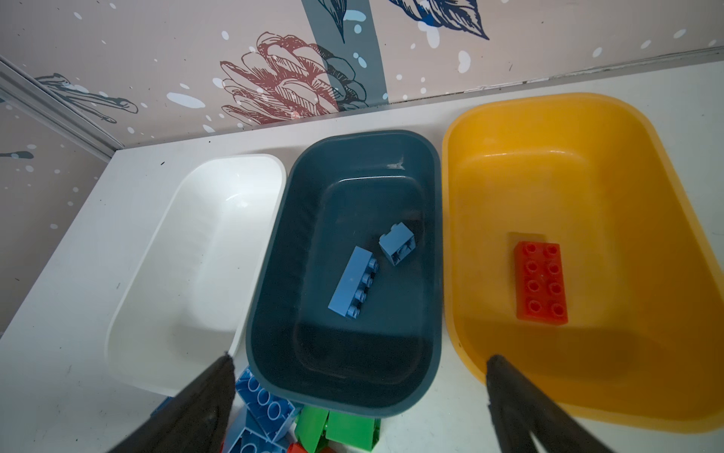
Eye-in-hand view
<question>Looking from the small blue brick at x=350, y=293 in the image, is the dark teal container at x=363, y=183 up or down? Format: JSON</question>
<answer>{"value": "up"}</answer>
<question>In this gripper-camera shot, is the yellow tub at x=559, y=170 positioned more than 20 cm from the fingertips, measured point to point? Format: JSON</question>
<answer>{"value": true}</answer>
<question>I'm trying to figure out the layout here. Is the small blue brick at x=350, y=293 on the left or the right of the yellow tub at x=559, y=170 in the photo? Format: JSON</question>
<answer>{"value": "left"}</answer>
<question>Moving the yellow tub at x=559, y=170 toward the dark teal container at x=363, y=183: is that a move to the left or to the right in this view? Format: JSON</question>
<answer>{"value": "left"}</answer>
